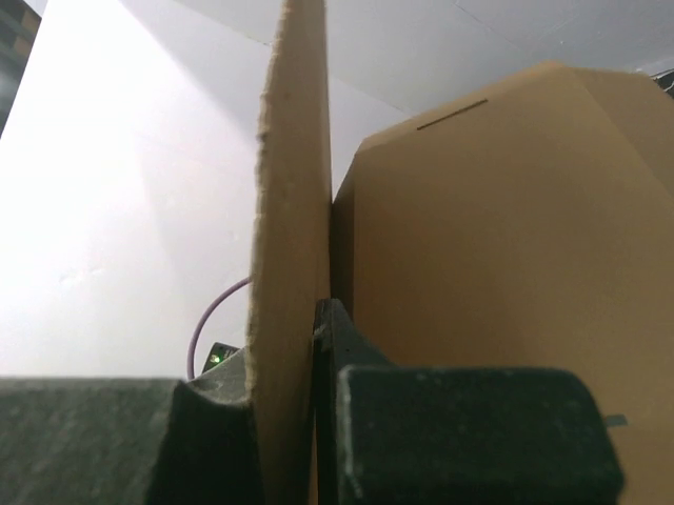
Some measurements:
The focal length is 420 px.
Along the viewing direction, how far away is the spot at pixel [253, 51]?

Estimated at 91.5cm.

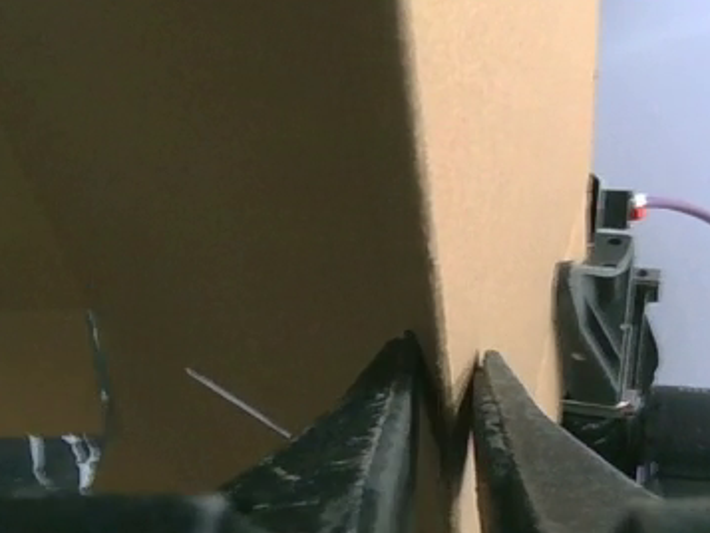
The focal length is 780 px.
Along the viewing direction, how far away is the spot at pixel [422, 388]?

Estimated at 13.5cm.

